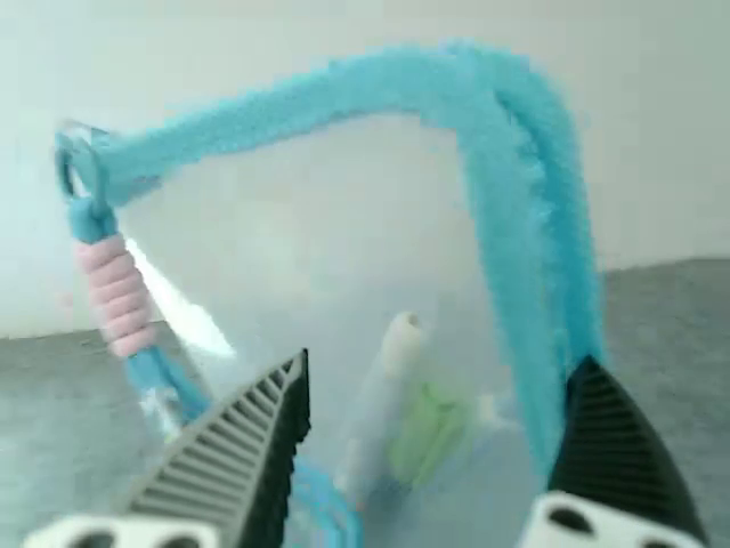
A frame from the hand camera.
**Question:** Is distance camera to the spot at pixel (62, 499) smaller than 12cm?
**Answer:** no

**Question:** Can you estimate how far the spot at pixel (705, 291) is from the spot at pixel (144, 426) (centimetres)? Just the number.
**Answer:** 37.0

**Question:** What's nearer the camera in this picture, the spot at pixel (144, 426) or the spot at pixel (227, 41)?
**Answer:** spot at pixel (144, 426)

**Question:** Find the distance between the spot at pixel (142, 54) and the camera. Measure in centimetres. Just the number.
**Answer:** 39.1

**Question:** How much distance separates the camera from the spot at pixel (705, 291) (centimetres)? Just the number.
**Answer:** 34.8

**Question:** How far does the spot at pixel (658, 388) lie from the point of view of this shot (centimetres)? Just the number.
**Answer:** 27.8

**Question:** So how far is the spot at pixel (62, 499) from the spot at pixel (435, 22) (centimetres)? Just the number.
**Answer:** 37.9

**Question:** Estimate depth: the spot at pixel (435, 22). Measure in centimetres. Just the number.
**Answer:** 37.4

